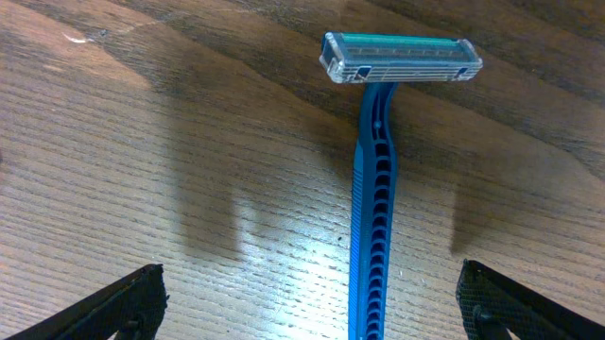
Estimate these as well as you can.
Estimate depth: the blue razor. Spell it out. Three inches.
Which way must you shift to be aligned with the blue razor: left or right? Right.
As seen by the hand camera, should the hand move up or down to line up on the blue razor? Up.
